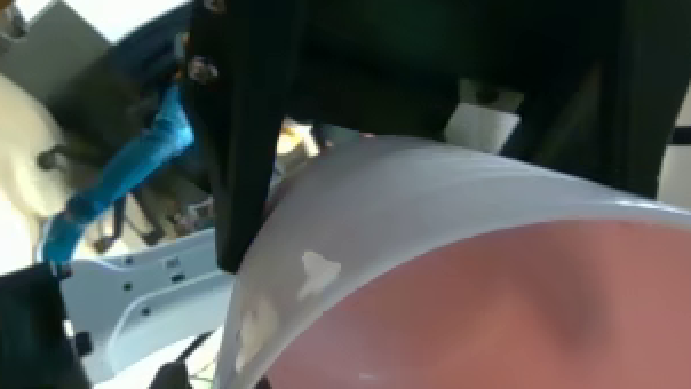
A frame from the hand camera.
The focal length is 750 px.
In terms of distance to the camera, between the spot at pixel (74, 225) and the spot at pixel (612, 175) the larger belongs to the spot at pixel (74, 225).
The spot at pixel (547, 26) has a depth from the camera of 6.9 inches.
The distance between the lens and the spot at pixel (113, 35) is 105.2 inches.
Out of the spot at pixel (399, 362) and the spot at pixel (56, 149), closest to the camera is the spot at pixel (399, 362).
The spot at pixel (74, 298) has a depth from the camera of 16.3 inches.
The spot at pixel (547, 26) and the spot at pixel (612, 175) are 1.6 inches apart.
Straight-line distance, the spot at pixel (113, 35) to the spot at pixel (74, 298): 96.9 inches.
